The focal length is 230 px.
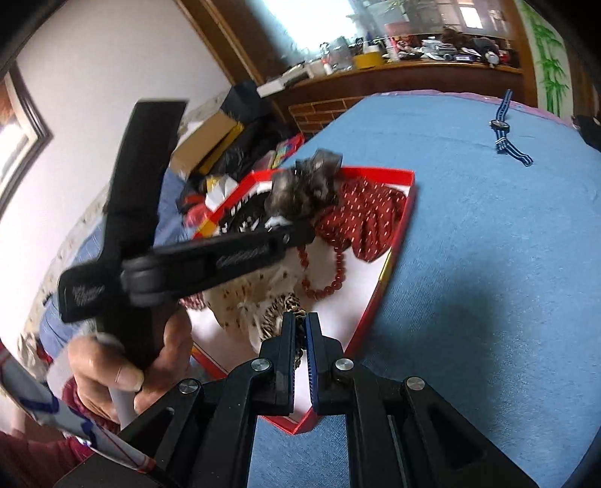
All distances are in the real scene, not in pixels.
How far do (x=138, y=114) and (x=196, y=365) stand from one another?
229mm

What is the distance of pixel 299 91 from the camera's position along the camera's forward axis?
2.839ft

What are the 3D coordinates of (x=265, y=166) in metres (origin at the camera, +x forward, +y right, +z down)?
(1.027, -0.147, -0.442)

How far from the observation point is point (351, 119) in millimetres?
455

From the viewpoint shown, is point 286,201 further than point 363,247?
Yes

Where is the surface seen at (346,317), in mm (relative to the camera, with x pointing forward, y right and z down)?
(176, 39, 46)

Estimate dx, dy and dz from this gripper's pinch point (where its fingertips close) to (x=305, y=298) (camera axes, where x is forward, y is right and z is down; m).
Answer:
(0.072, 0.007, -0.002)

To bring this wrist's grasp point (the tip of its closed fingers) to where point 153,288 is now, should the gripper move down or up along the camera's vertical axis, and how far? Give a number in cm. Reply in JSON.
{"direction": "up", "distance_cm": 2.6}

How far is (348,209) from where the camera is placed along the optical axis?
8.36 inches

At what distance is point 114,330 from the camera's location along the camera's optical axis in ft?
0.262

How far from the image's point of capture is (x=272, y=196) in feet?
0.835

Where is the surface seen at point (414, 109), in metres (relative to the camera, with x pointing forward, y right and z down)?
(0.376, 0.258, -0.328)

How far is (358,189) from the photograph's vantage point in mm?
220

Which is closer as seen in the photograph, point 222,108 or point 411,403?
point 411,403

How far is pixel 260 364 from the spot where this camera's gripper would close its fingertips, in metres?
0.052

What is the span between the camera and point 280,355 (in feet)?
0.288

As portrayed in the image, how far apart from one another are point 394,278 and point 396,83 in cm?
74.9

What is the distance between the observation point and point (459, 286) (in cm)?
15.1

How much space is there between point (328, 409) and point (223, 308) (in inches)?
5.69

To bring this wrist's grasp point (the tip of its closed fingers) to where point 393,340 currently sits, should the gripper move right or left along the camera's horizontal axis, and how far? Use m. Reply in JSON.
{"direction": "right", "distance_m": 0.071}

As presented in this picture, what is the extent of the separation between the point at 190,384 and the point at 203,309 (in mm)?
198

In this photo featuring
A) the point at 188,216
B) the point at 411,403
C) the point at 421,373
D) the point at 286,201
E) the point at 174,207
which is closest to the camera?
the point at 411,403

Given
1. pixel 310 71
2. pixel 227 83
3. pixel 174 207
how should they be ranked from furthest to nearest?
pixel 227 83 → pixel 174 207 → pixel 310 71

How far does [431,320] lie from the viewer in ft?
0.484

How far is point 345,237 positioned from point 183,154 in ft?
3.092

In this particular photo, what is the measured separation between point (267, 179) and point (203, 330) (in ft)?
0.830

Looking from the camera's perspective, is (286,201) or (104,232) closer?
(104,232)
